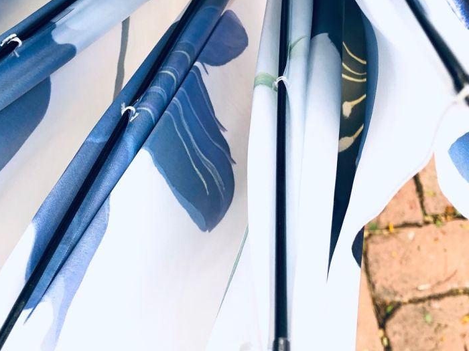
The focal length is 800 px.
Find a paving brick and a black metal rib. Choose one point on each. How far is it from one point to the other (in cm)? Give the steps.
Paving brick: at (433, 191), depth ≈ 94.4 cm
Black metal rib: at (103, 158), depth ≈ 46.9 cm
Difference in the image plane ≈ 34.2 cm
Depth difference = 94.4 - 46.9 = 47.5 cm
Straight-line distance = √(difference in the image plane² + depth difference²) = √(34.2² + 47.5²) = 58.5 cm
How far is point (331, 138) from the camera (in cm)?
46.1
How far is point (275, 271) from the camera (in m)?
0.430
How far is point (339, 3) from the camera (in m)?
0.532
